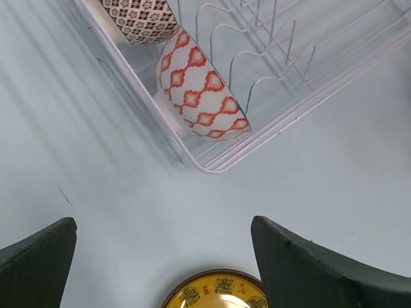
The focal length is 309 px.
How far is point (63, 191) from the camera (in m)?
0.35
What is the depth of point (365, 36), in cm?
39.7
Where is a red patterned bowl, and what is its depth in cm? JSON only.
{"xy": [198, 87], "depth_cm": 23.1}
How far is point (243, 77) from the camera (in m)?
0.38
